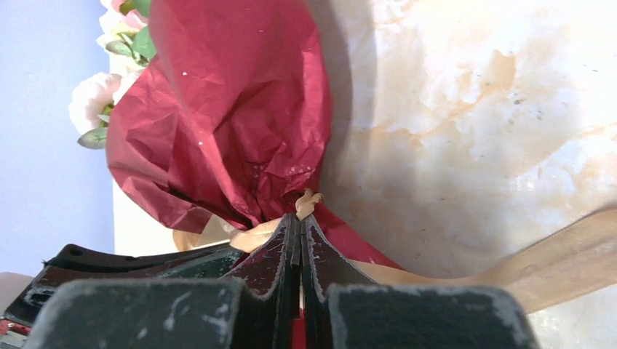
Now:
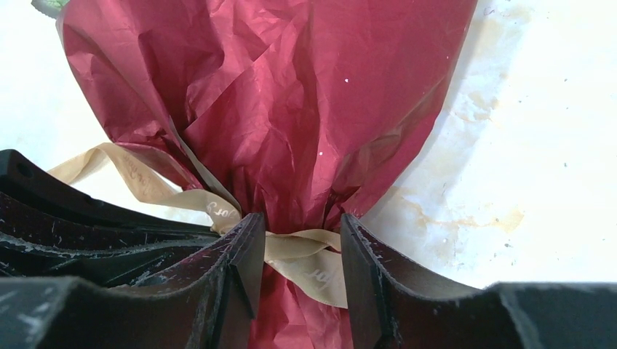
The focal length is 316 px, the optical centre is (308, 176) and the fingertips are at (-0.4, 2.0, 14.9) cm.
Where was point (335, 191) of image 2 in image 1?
[256, 162]
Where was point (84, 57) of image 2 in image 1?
[128, 181]
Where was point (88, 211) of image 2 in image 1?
[128, 264]
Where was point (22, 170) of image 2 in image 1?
[73, 253]
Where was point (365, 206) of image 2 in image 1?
[307, 160]
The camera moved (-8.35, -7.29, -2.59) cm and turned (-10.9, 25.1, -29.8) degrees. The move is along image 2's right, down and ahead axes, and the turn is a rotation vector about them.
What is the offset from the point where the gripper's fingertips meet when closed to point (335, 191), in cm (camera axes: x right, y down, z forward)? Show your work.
Match in image 1: (256, 162)
Lens distortion: small
Without the rotation = (256, 162) rotated by (10.9, -25.1, 29.8) degrees = (129, 23)
Parallax in x = 129 − 335 = -206 px
Pixels from centre = 129 − 308 = -179 px
Depth = (focal length × move right − pixels from centre × move ahead) ÷ parallax = (316 × (-8.35) − (-179) × (-2.59)) ÷ (-206) = (-2638.6 − 463.61) ÷ (-206) = -3102.21 ÷ (-206) = 15.1 cm
Right of the camera = (x − centre x) × depth ÷ focal length = (335 − 308) × 15.1 ÷ 316 = 1.3 cm
Down from the camera = (y − centre y) × depth ÷ focal length = (191 − 176) × 15.1 ÷ 316 = 0.7 cm
From the fingertips = (right, down, depth) − fingertips = (1.3, 0.7, 15.1) − (-0.4, 2.0, 14.9) = (1.7, -1.3, 0.2) cm
Would closing now pinch that exact spot? maybe
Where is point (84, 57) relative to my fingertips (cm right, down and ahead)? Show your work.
Match in image 1: (128, 181)
Lens distortion: small
Without the rotation = (128, 181) rotated by (10.9, -25.1, 29.8) degrees = (-93, -83)
Parallax in x = -93 − 84 = -177 px
Pixels from centre = -93 − 308 = -401 px
Depth = (focal length × move right − pixels from centre × move ahead) ÷ parallax = (316 × (-8.35) − (-401) × (-2.59)) ÷ (-177) = (-2638.6 − 1038.59) ÷ (-177) = -3677.19 ÷ (-177) = 20.8 cm
Right of the camera ≈ -15.0 cm
Down from the camera ≈ -8.0 cm
From the fingertips = (right, down, depth) − fingertips = (-15.0, -8.0, 20.8) − (-0.4, 2.0, 14.9) = (-14.6, -10.0, 5.9) cm
Would closing now pinch that exact spot? no
